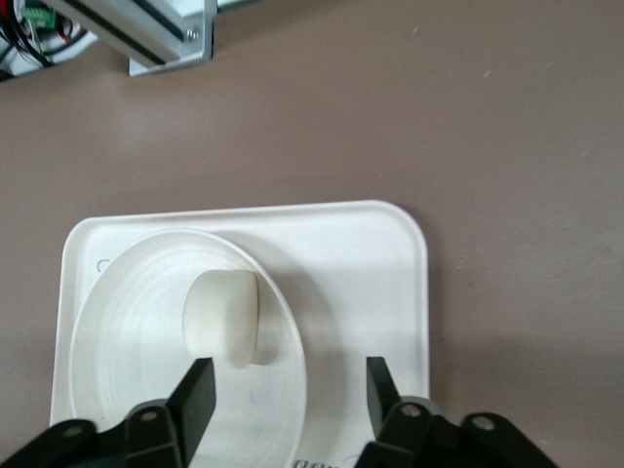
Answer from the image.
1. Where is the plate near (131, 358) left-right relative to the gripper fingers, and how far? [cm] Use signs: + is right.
-13
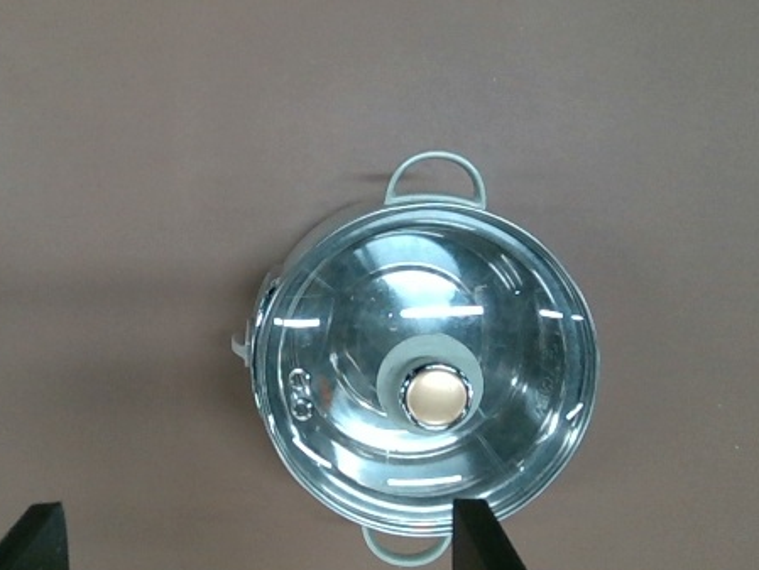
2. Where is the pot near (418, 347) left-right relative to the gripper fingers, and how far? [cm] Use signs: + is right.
9
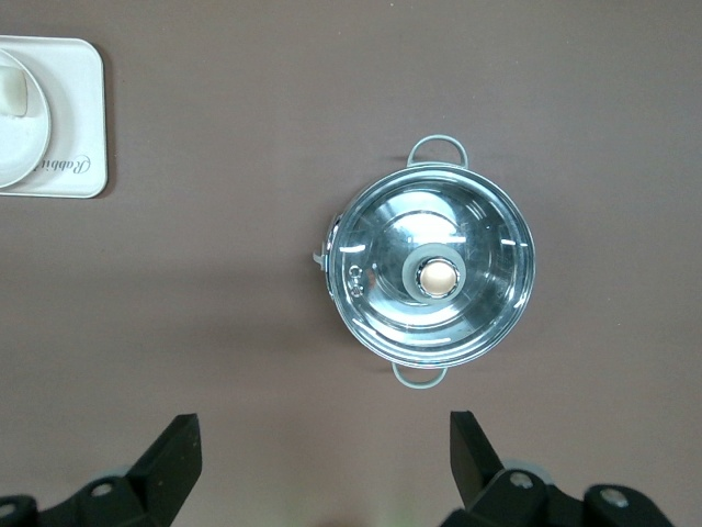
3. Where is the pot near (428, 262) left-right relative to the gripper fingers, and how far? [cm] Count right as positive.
9
